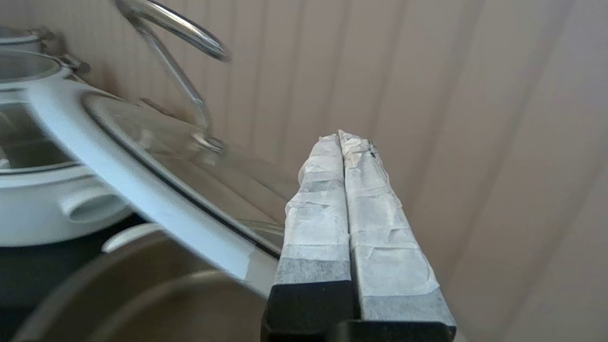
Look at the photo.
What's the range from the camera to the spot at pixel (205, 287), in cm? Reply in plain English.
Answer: In camera coordinates, the spot at pixel (205, 287) has a depth of 45.8cm.
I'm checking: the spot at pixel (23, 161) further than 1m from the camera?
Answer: No.
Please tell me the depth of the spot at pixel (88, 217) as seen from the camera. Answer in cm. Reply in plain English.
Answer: Relative to the camera, the spot at pixel (88, 217) sits at a depth of 49.9cm.
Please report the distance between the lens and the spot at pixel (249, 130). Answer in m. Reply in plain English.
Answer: The spot at pixel (249, 130) appears at a camera distance of 0.594m.
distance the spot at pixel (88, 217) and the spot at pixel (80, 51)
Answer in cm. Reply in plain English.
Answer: The spot at pixel (80, 51) lies at a distance from the spot at pixel (88, 217) of about 74.1cm.
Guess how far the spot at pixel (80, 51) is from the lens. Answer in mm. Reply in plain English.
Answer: The camera is separated from the spot at pixel (80, 51) by 1013mm.
